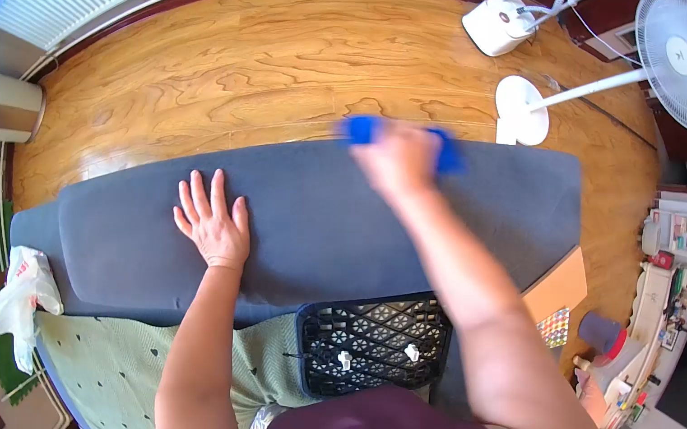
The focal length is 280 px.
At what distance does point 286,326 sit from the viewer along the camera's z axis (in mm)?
596

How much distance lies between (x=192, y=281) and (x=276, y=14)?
1.13 m

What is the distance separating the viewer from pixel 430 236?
331 millimetres

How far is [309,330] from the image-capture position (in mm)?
578

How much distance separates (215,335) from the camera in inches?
11.26

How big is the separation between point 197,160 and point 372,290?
339 millimetres

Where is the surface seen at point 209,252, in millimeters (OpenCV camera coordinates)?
(-203, 55, 380)

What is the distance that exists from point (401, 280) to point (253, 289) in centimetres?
23.7

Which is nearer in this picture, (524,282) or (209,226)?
(209,226)

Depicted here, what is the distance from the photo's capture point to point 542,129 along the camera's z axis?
1150 millimetres

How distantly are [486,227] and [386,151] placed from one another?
220 millimetres

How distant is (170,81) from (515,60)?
1729 millimetres

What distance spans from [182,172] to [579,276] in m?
0.80

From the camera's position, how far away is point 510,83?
1.13 meters

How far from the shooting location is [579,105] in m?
1.26

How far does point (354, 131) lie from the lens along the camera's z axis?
0.38 meters

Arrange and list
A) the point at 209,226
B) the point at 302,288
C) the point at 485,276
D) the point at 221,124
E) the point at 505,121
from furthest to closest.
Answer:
the point at 505,121
the point at 221,124
the point at 302,288
the point at 209,226
the point at 485,276

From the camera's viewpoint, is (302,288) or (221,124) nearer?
(302,288)

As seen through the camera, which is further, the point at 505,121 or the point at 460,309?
the point at 505,121

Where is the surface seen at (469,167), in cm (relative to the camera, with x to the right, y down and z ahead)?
(20.9, -8.0, 42.2)

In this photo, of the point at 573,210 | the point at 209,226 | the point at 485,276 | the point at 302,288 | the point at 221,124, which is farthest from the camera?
the point at 221,124

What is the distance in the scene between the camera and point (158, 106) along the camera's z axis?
36.13 inches

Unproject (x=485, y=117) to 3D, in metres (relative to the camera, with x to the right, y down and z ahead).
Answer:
(0.667, -0.470, 1.130)
